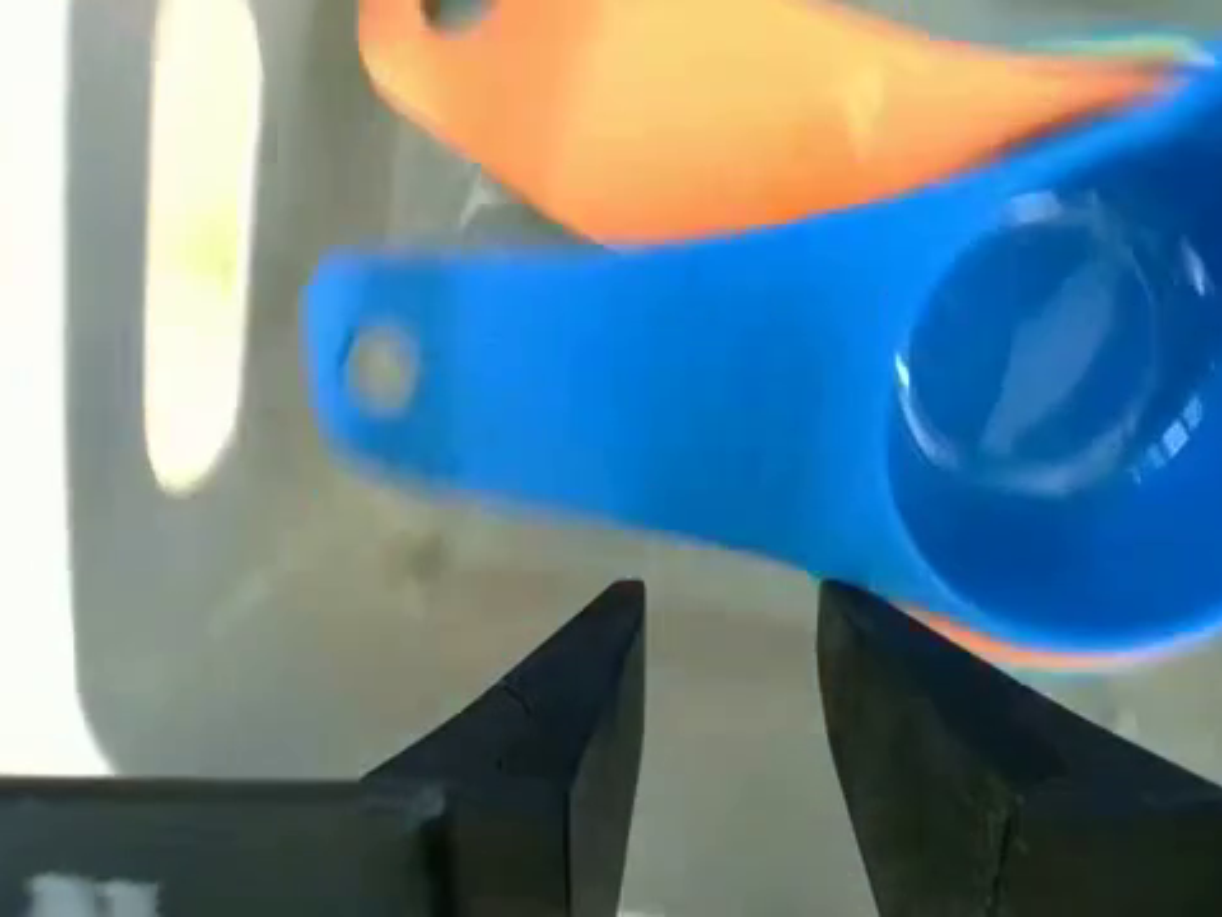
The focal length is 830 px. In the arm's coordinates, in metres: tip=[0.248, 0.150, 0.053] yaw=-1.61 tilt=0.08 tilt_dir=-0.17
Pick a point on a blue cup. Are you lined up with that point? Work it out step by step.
Blue cup: pixel (948, 436)
Going straight down, the gripper lands at: (698, 483)
Offset right in the image ≈ 0.036 m
Offset up in the image ≈ 0.018 m
Image right, in the arm's axes = (cos(yaw), sin(yaw)) = (cos(-1.61), sin(-1.61)) = (-0.039, -0.999)
Image up, in the arm's axes = (-sin(yaw), cos(yaw)) = (0.999, -0.039)
Move = offset right * image right + offset up * image up = 0.036 * (-0.039, -0.999) + 0.018 * (0.999, -0.039) = (0.017, -0.037) m
Target = tip + move = (0.248, 0.150) + (0.017, -0.037) = (0.265, 0.113) m
Length of the move = sqrt(0.017^2 + (-0.037)^2) = 0.041 m
Lined up (within 0.02 m)? 0.041 >= 0.02, so no
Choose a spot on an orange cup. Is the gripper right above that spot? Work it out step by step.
Orange cup: pixel (670, 115)
Going straight down, the gripper lands at: (698, 483)
Offset right in the image ≈ -0.007 m
Offset up in the image ≈ 0.061 m
Image right, in the arm's axes = (cos(yaw), sin(yaw)) = (cos(-1.61), sin(-1.61)) = (-0.039, -0.999)
Image up, in the arm's axes = (-sin(yaw), cos(yaw)) = (0.999, -0.039)
Move = offset right * image right + offset up * image up = -0.007 * (-0.039, -0.999) + 0.061 * (0.999, -0.039) = (0.061, 0.005) m
Target = tip + move = (0.248, 0.150) + (0.061, 0.005) = (0.309, 0.155) m
Length of the move = sqrt(0.061^2 + 0.005^2) = 0.061 m
Lined up (within 0.02 m)? 0.061 >= 0.02, so no
